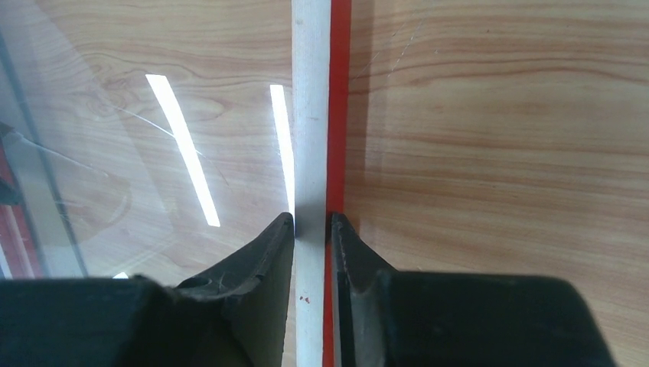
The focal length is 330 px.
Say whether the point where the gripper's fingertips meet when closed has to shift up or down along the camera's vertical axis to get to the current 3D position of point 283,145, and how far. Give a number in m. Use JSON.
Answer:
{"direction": "up", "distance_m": 0.036}

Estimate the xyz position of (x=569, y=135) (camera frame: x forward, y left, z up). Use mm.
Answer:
(108, -83, 15)

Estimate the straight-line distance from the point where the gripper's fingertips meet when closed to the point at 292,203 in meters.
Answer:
0.03

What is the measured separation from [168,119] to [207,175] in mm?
42

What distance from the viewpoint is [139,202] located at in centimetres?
23.7

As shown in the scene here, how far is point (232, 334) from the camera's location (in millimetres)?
62

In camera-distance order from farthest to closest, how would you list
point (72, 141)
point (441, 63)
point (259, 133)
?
point (72, 141), point (259, 133), point (441, 63)

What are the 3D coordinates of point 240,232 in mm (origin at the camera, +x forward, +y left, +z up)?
(197, 48, -31)

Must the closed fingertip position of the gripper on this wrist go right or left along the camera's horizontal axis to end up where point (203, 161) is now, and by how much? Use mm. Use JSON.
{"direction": "left", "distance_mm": 64}

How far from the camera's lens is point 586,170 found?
10.9 centimetres

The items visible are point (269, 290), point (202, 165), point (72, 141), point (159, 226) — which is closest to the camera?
point (269, 290)

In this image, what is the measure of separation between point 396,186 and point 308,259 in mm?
51

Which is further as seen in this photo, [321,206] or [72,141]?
[72,141]

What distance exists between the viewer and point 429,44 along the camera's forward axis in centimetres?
12.0

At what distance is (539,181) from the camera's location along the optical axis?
0.12 m

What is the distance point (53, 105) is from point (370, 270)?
11.42 inches

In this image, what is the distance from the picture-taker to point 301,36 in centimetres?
12.0

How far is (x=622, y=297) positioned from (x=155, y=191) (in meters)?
0.25

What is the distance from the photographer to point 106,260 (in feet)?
0.94

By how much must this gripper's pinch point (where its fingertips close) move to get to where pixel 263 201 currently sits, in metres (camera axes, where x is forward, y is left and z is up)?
(0.031, 0.026, 0.007)

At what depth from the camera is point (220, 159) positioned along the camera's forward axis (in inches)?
7.35

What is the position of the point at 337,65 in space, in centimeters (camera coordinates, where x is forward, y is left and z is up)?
(12.8, -0.7, 4.5)

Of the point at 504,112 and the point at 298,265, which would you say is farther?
the point at 298,265

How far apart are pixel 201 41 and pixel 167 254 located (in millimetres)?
154

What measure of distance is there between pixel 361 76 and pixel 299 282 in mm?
97

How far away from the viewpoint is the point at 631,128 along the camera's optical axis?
0.10 metres

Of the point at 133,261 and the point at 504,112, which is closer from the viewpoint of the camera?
the point at 504,112
